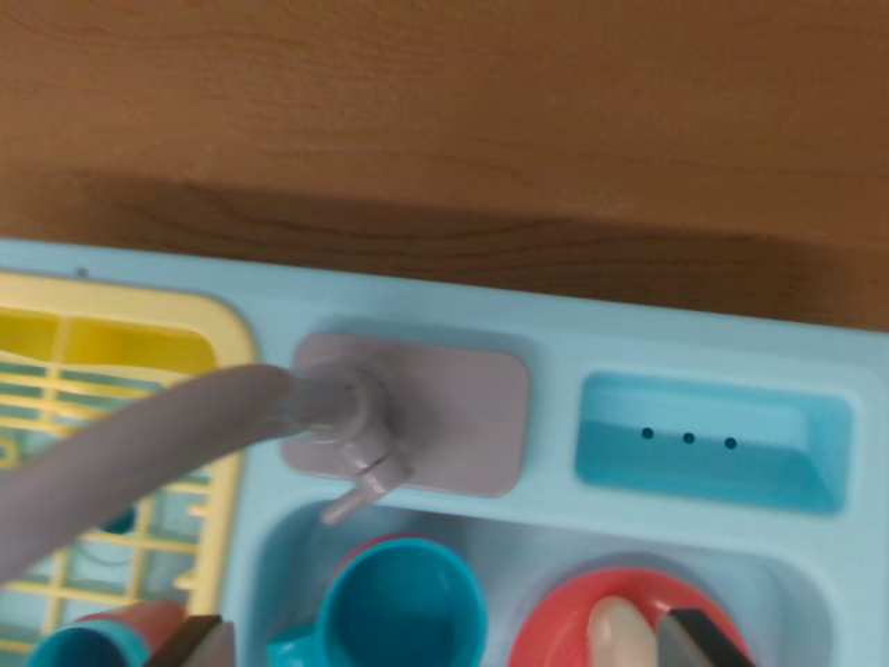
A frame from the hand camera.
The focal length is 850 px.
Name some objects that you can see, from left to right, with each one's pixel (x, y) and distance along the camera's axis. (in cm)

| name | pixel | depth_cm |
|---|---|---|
| yellow dish rack | [74, 352] | 31.1 |
| gray toy faucet | [85, 481] | 14.4 |
| blue cup | [399, 602] | 33.8 |
| red plate | [554, 634] | 34.4 |
| blue toy sink | [745, 462] | 33.9 |

